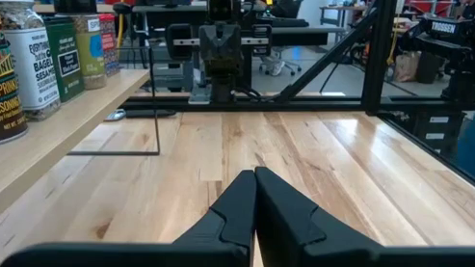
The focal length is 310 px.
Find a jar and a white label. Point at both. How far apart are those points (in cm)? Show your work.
Jar: pixel (21, 22), depth ≈ 24.3 cm
White label: pixel (30, 51), depth ≈ 25.2 cm
Difference in the image plane ≈ 2.1 cm
Depth difference = 25.2 - 24.3 = 0.9 cm
Total distance = √(difference in the image plane² + depth difference²) = √(2.1² + 0.9²) = 2.3 cm
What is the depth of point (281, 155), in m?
0.549
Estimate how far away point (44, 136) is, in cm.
24.2
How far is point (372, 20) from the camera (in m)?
0.715
